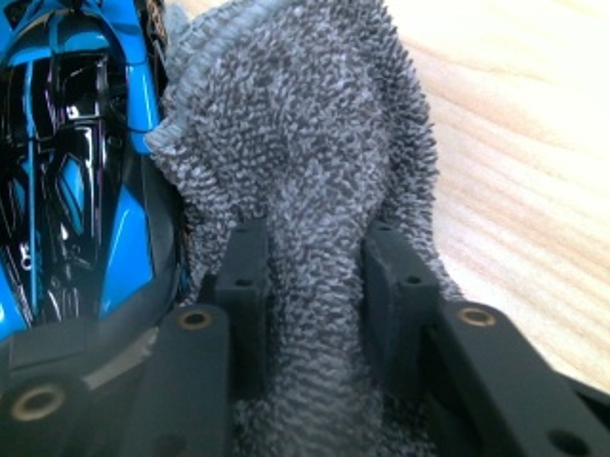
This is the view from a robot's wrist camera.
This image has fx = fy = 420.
Pixel [115, 305] vs pixel [237, 326]: is the first one nearer the camera? Return a boolean.
False

Pixel [107, 50] vs pixel [77, 294]: is the first one nearer the camera? Return a boolean.
False

Pixel [81, 174] vs pixel [490, 263]: is the first one nearer the camera? Return a boolean.
True

I'm wondering how far pixel [77, 294] is from pixel [237, 326]. Reply in plain English.
Measured point to point, pixel [237, 326] and pixel [77, 294] are 51 mm apart.

please estimate depth for pixel [370, 80]
Reply in plain English.
From where the picture was taken, pixel [370, 80] is about 93 mm away.

